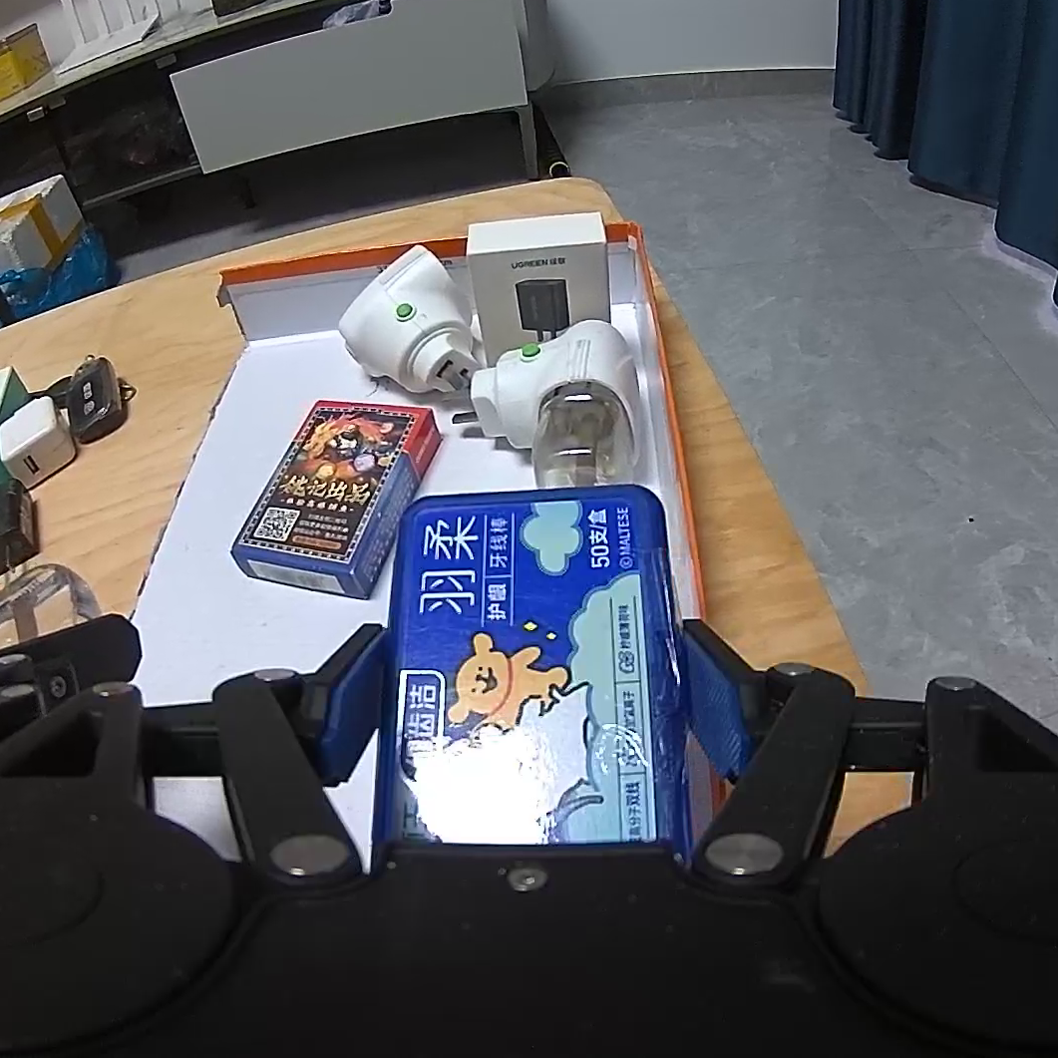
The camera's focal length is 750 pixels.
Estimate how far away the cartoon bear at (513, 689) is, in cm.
13.4
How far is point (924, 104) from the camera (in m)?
1.139
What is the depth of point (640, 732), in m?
0.117
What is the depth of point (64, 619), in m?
0.170
